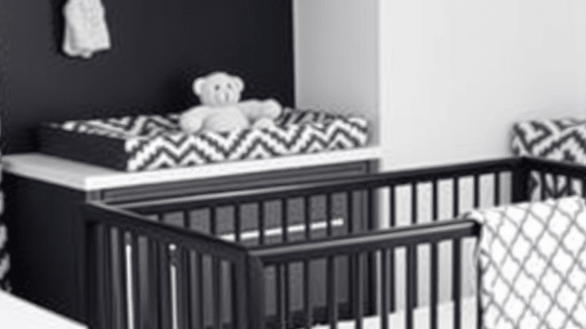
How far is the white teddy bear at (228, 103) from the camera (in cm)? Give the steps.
Edges: (180, 115), (281, 113)
Physical size ~ 26.4 cm
Size in pixels = sqrt((281 - 180)**2 + (115 - 113)**2) = 101 px
Focal length ~ 1650 px
Distance = focal length * physical size / size in pixels = 1650 * 26.4 / 101 = 431.3 cm
